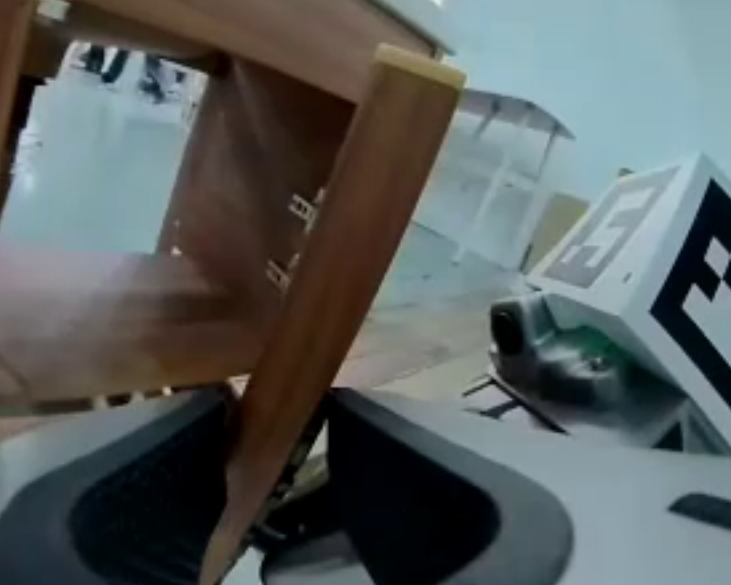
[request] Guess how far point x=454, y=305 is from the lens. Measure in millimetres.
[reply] 1499
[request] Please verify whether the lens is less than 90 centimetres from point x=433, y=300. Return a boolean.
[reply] False
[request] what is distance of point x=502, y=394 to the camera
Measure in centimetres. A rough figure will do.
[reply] 18
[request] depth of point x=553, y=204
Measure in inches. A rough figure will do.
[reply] 84
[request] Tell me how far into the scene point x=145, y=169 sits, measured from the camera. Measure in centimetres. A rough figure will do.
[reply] 140
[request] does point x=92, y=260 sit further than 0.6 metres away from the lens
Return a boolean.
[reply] False
